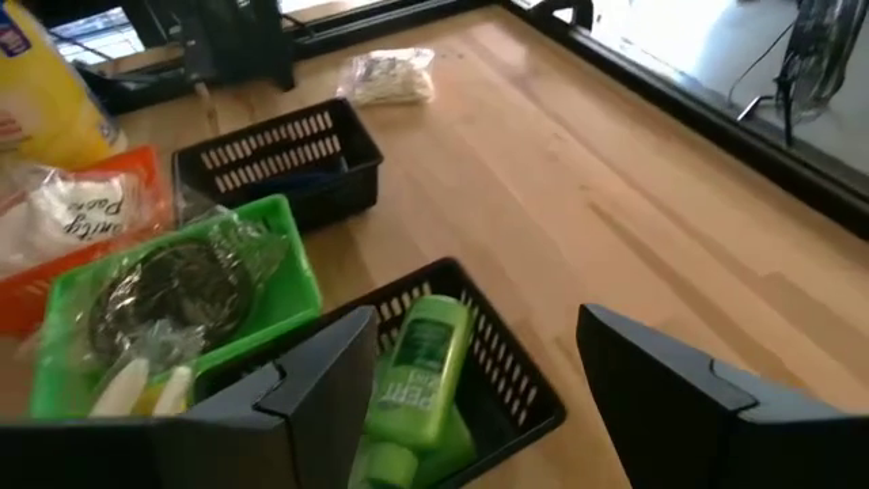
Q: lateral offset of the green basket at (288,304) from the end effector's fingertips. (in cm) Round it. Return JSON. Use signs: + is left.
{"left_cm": 12}

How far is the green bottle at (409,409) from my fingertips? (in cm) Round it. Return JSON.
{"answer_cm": 11}

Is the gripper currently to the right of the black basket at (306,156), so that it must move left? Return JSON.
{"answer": true}

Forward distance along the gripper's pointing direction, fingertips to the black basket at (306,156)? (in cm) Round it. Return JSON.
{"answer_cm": 32}

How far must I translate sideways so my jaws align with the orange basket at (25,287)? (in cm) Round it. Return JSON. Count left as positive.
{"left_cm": 29}

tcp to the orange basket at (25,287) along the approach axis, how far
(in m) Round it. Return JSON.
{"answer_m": 0.16}

